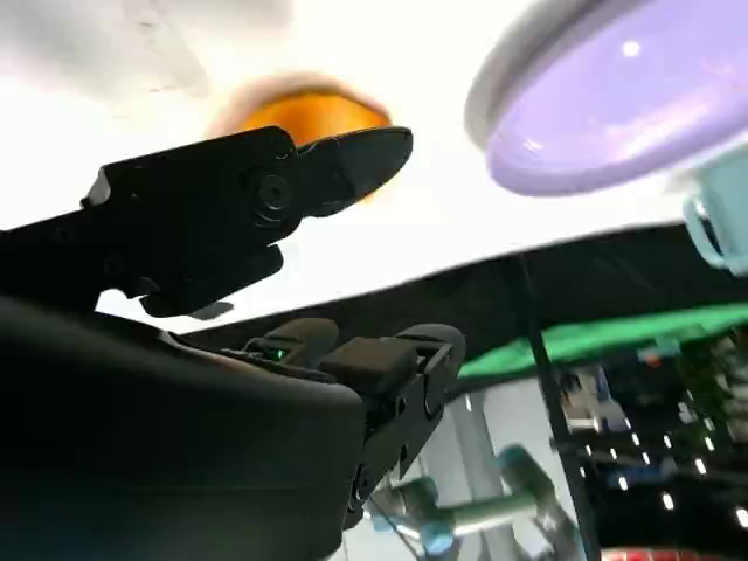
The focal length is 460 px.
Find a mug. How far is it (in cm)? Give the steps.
Location: (720, 180)
Opposite edges: (715, 159), (715, 267)
Apparent size = 267 - 159 = 108 px
Actual size ~ 9.9 cm
Distance from the camera = focal length * actual size / apparent size = 460 * 9.9 / 108 = 42.2 cm
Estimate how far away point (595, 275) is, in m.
0.839
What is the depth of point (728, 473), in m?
3.366
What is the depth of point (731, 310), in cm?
88.1
